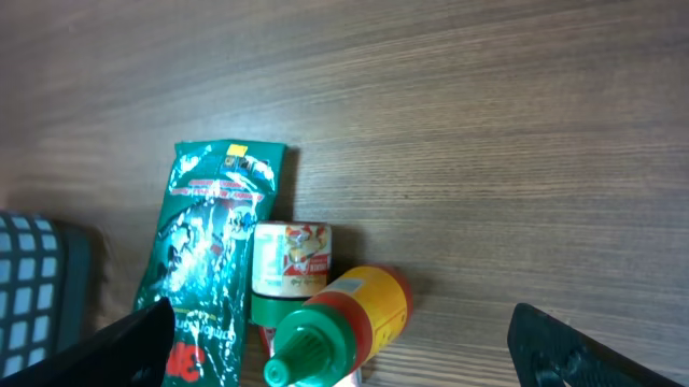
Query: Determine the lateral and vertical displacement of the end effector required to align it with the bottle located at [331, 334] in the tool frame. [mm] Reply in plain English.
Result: In the gripper's frame, pointing the fingers straight at the bottle located at [331, 334] calls for a shift of 5 millimetres to the left and 63 millimetres down.
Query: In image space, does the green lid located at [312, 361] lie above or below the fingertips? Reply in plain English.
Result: The green lid located at [312, 361] appears below the fingertips in the camera image.
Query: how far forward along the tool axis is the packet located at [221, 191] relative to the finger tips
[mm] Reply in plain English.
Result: Counting only the direction the gripper points, the packet located at [221, 191] is ahead of the jaw tips by 240 millimetres.
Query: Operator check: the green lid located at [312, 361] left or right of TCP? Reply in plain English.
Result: To reach the green lid located at [312, 361], the hand has to go left.
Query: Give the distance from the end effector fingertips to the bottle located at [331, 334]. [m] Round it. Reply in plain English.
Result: The distance separating the bottle located at [331, 334] from the fingertips is 0.08 metres.
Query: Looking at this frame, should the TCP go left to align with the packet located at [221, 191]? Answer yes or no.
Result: yes
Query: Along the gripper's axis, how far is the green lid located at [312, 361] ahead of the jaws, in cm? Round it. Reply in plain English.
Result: Along the tool axis, the green lid located at [312, 361] sits beyond the tool tip by 4 centimetres.
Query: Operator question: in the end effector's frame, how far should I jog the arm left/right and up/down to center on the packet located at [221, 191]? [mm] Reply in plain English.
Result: The alignment correction needed for the packet located at [221, 191] in the gripper's frame is 120 millimetres to the left and 71 millimetres down.
